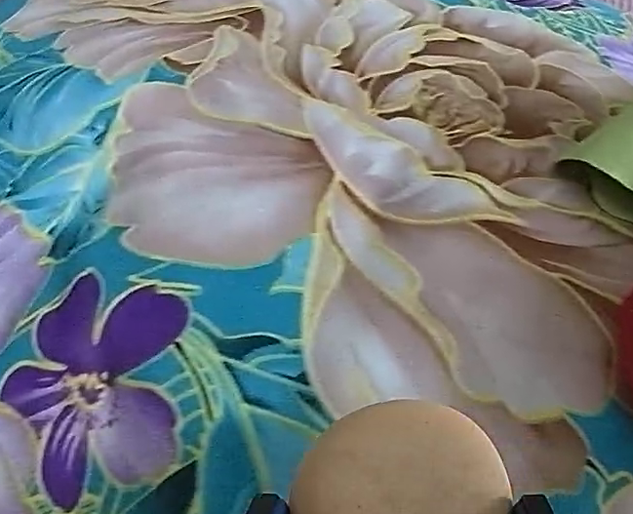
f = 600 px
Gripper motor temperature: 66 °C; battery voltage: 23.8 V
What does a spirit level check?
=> Whether a surface is level or plumb.
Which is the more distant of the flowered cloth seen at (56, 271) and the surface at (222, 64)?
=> the surface at (222, 64)
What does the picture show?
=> A round tan object sits between dark gripper tips over a colourful flowered cloth, with parts of a green and a red item at the right edge.
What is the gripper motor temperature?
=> 66 °C
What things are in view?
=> A round tan object, a flowered cloth, dark gripper tips, and parts of a green item and a red item.
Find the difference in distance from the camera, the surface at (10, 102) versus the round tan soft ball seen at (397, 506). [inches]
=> about 5.8 in
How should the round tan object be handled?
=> Grip it gently from both sides.
